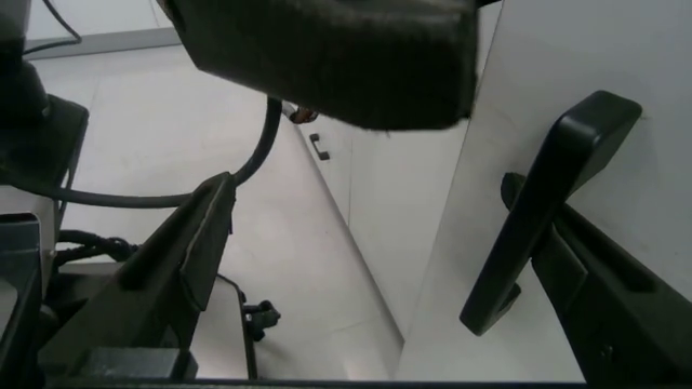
Which of the two, the point at (162, 93) or the point at (283, 279), is further from the camera?
Answer:
the point at (162, 93)
Distance from the point at (108, 108) to the point at (362, 295)?
Answer:
130.2 centimeters
The point at (351, 345) closer than the point at (108, 108)?
Answer:
yes
Distance of the point at (134, 92) relative to the point at (295, 172)?
Answer:
91.9 centimeters
Check which of the point at (295, 172) and the point at (134, 92) is farther from the camera.
Answer:
the point at (134, 92)
Estimate the camera's range to the point at (362, 295).
Answer:
81.5 centimeters
If I drew a straight line from the point at (162, 93) to the point at (283, 279), how long would it be?
Answer:
111.1 centimeters
